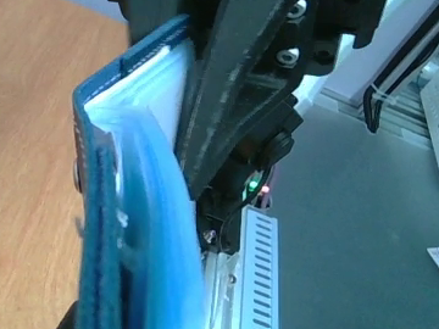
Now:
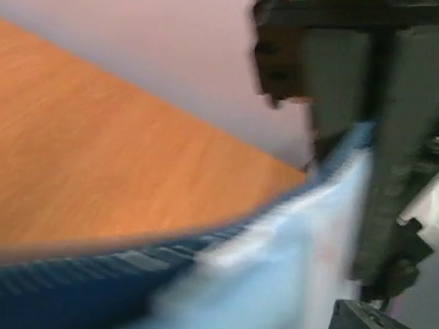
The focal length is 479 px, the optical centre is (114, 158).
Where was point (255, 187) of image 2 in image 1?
hidden
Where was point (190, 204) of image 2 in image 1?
hidden
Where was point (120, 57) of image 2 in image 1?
out of view
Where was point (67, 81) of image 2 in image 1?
out of view
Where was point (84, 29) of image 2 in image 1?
out of view
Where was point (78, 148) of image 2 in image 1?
out of view
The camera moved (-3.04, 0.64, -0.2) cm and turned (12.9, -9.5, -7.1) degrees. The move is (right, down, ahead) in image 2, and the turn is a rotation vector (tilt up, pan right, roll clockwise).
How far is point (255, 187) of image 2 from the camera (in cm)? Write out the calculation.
Same point in image 1: hidden, so can't triangulate
Depth by eye ≈ 66.4 cm
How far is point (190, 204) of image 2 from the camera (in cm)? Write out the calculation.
Same point in image 1: hidden, so can't triangulate
Depth by eye ≈ 59.6 cm
